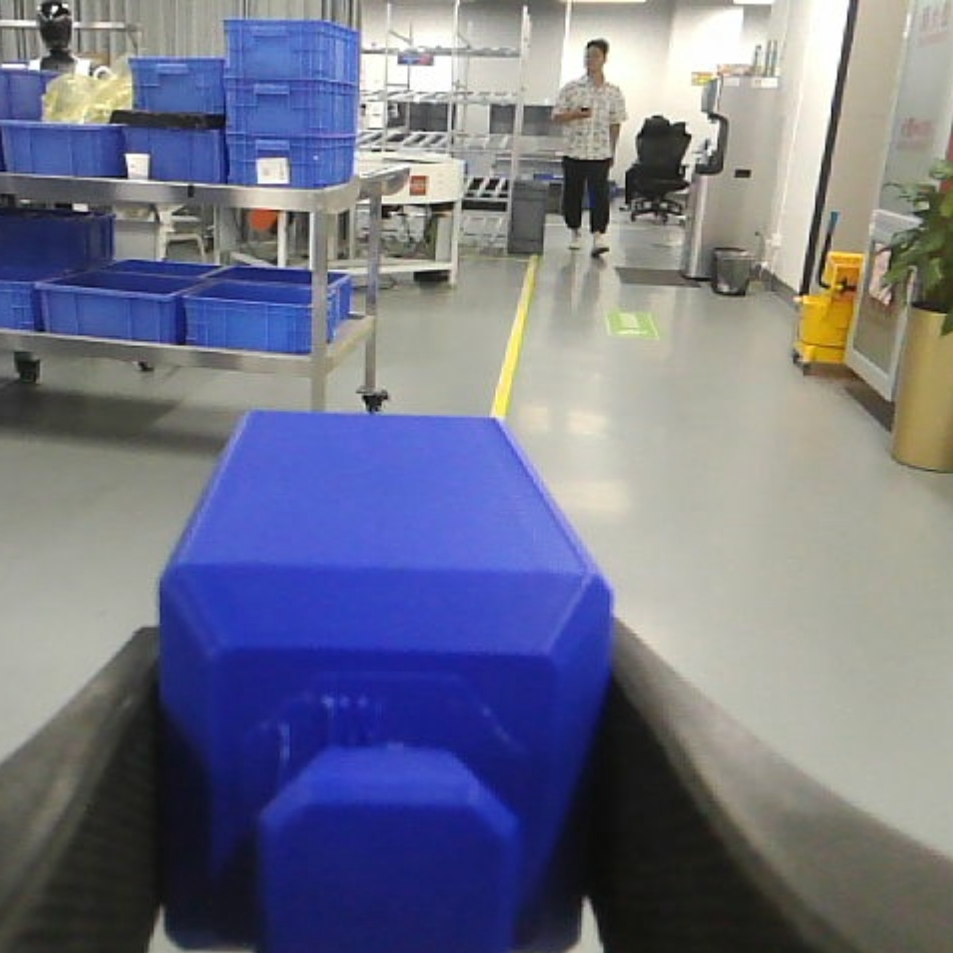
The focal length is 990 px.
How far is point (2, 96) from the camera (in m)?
3.072
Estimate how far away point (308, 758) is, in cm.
9.0
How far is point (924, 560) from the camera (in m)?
2.671
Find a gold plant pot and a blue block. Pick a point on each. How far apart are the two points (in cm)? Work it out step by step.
Gold plant pot: pixel (946, 370), depth ≈ 328.1 cm
Blue block: pixel (378, 584), depth ≈ 10.1 cm
Difference across the image ≈ 188.5 cm
Depth difference = 328.1 - 10.1 = 318.0 cm
Total distance = √(difference across the image² + depth difference²) = √(188.5² + 318.0²) = 369.7 cm
